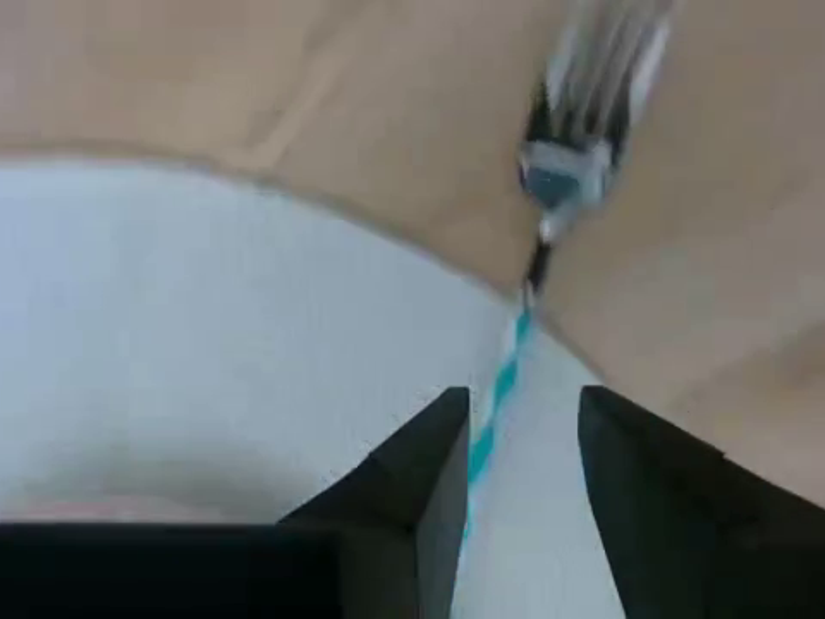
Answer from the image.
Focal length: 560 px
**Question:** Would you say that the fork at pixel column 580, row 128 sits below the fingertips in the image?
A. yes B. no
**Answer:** B. no

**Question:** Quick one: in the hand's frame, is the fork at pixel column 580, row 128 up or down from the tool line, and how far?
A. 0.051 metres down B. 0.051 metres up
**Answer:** B. 0.051 metres up

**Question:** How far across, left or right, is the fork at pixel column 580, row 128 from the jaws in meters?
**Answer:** 0.015 metres to the right

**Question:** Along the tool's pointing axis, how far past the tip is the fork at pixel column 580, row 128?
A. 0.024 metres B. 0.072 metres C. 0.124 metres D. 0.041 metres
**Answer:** D. 0.041 metres

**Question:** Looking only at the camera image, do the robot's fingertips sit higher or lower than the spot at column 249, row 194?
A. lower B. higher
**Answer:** A. lower

